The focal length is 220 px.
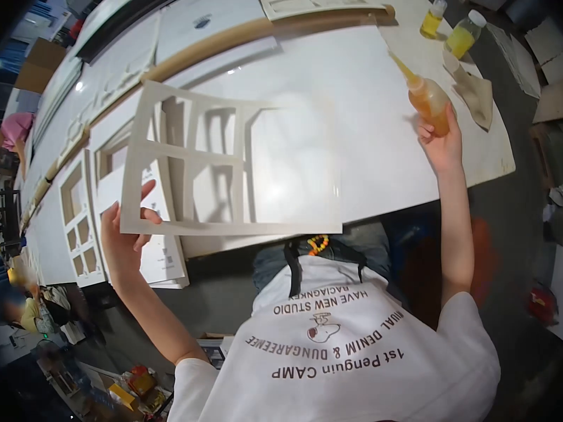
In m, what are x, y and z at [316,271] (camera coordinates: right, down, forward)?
(0.067, 0.118, 0.402)

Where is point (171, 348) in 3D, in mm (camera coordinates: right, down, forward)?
(-195, 242, 286)

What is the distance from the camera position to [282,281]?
1.391 ft

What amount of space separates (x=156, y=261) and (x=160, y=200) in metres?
0.120

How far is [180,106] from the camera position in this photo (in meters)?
0.446

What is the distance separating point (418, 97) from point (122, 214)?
1.411ft

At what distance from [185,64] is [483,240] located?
1.199 m

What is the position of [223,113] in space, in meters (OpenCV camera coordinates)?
(-0.123, -0.205, 0.410)

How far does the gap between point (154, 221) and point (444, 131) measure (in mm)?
446

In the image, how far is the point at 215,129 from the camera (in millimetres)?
414

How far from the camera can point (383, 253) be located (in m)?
0.428

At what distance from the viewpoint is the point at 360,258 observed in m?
0.398

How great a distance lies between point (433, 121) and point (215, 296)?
1.469m

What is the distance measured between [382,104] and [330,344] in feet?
1.342

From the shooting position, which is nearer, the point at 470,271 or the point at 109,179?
the point at 470,271

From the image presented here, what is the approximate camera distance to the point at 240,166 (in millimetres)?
372

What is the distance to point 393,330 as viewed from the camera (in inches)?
8.29

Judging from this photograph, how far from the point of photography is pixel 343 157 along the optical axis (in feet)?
1.196

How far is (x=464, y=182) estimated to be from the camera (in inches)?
10.43
